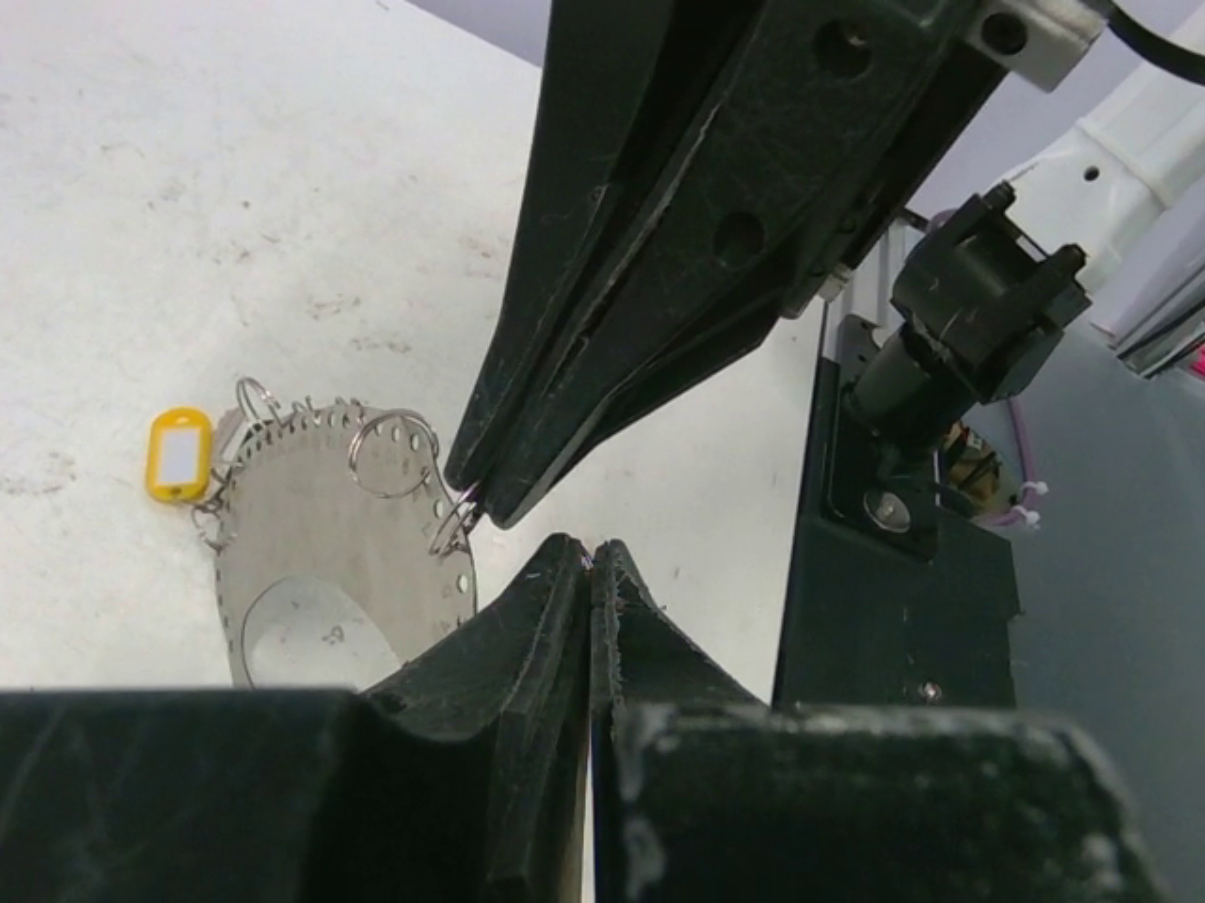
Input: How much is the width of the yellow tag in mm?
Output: 24 millimeters
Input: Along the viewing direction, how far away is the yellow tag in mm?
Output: 328 millimeters
